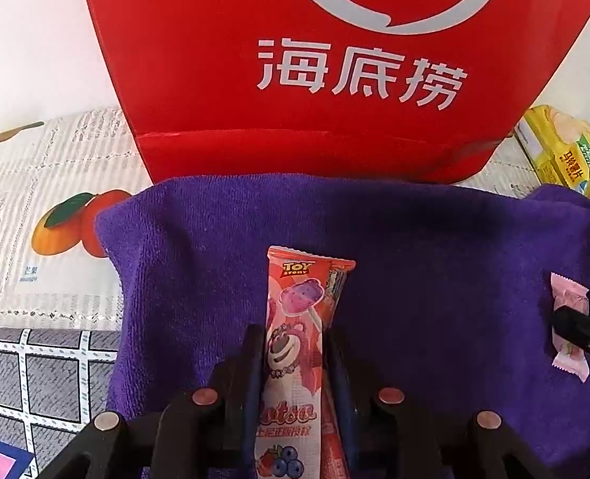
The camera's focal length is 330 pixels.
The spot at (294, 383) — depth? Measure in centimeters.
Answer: It's 9.7 cm away.
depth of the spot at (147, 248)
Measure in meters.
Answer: I'd estimate 0.134 m.
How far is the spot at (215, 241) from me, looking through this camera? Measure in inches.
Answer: Around 6.1 in.
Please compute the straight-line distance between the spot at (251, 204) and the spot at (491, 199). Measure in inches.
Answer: I get 5.7 in.
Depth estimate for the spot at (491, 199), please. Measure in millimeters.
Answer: That's 175 mm.
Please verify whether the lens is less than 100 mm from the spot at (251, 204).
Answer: No
